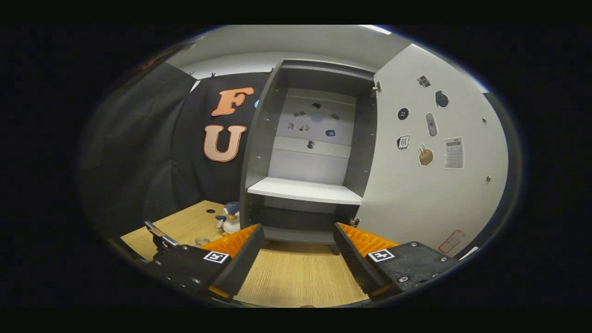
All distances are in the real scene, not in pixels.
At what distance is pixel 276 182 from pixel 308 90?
61.6cm

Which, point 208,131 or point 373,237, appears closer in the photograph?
point 373,237

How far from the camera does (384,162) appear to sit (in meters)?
0.36

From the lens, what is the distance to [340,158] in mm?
757

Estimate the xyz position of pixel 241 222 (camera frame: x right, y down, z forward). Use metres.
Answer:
(-0.201, 0.212, 0.473)

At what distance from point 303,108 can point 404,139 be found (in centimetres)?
60.3

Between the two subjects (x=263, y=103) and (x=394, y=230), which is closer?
(x=394, y=230)

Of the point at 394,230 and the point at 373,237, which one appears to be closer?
the point at 373,237

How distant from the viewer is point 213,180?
3.076ft

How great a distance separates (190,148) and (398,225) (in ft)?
4.25

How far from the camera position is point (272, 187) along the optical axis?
21.68 inches

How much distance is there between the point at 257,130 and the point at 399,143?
0.41 m

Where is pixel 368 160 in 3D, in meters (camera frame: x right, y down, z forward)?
(0.264, -0.042, 0.498)

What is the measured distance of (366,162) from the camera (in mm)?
514

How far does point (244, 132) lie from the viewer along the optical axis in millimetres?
920

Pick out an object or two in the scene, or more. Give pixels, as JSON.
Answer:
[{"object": "open cabinet door", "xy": [430, 185]}]

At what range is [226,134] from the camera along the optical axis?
91.9 cm

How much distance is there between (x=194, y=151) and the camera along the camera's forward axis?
922 millimetres
